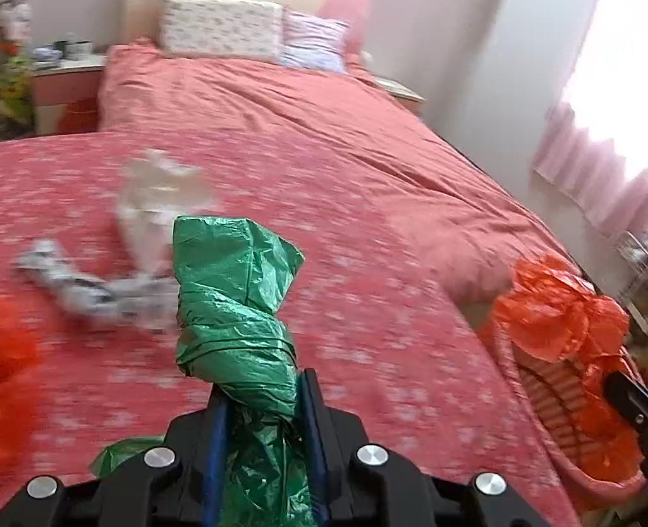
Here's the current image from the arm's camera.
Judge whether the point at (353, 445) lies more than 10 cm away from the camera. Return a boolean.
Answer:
false
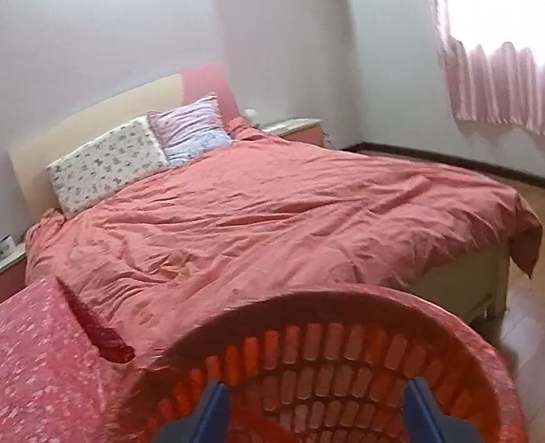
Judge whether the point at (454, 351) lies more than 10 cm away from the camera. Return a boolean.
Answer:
true
